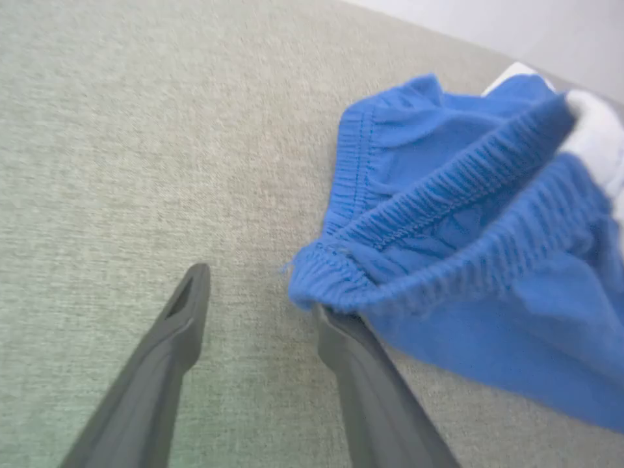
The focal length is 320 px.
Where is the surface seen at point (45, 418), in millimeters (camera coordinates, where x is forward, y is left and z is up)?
(88, 81, -57)

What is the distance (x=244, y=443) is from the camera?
0.108 metres

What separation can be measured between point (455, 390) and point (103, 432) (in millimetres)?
139

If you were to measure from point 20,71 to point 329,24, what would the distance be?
0.722ft

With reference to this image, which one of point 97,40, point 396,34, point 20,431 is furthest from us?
point 396,34

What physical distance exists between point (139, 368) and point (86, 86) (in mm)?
142

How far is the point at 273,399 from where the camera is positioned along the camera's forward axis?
116 mm

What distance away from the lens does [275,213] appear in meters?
0.143

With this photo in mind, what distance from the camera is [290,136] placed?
0.551 ft

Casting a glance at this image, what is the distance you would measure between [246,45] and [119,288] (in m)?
0.168

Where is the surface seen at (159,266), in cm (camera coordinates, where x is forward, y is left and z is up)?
(11.6, 5.8, -1.2)

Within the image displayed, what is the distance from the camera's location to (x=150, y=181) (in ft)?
0.420

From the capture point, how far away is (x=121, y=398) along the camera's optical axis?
0.061m

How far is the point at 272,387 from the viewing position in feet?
0.385

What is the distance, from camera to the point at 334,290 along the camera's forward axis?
89 millimetres

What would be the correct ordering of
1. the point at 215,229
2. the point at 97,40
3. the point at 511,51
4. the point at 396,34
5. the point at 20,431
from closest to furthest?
the point at 20,431, the point at 215,229, the point at 97,40, the point at 396,34, the point at 511,51

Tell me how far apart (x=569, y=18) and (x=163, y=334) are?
0.742 meters

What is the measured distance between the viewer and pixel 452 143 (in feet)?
0.490

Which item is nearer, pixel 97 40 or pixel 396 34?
pixel 97 40

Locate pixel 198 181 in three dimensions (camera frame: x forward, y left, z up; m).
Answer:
(0.136, 0.050, 0.023)

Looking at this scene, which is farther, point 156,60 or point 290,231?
point 156,60

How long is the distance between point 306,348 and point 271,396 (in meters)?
0.022
